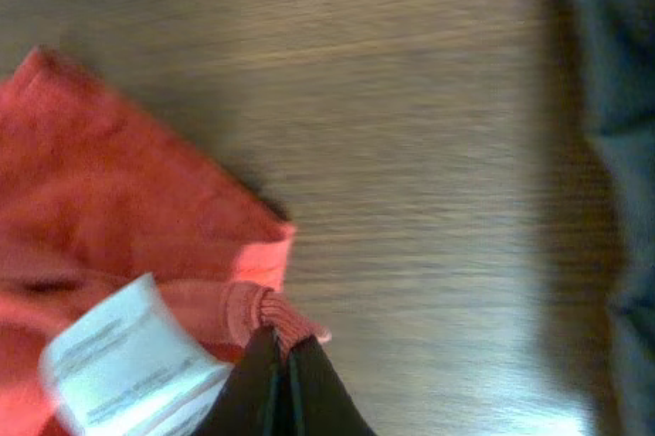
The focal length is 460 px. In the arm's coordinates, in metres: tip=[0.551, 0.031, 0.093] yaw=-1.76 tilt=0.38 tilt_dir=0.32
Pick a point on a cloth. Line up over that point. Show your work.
Cloth: at (48, 198)
Going straight down, the gripper lands at: (329, 244)
Error right in the picture ≈ -0.122 m
Error up in the picture ≈ 0.017 m
Picture right, in the arm's axes = (cos(yaw), sin(yaw)) = (cos(-1.76), sin(-1.76)) = (-0.188, -0.982)
Picture up, in the arm's axes = (-sin(yaw), cos(yaw)) = (0.982, -0.188)
Move = error right × picture right + error up × picture up = -0.122 × (-0.188, -0.982) + 0.017 × (0.982, -0.188) = (0.040, 0.117) m
New position = tip + move = (0.551, 0.031) + (0.040, 0.117) = (0.591, 0.148) m
Length of the move = √(0.040² + 0.117²) = 0.124 m
Lined up before moving (within 0.02 m)? 0.124 ≥ 0.02, so no
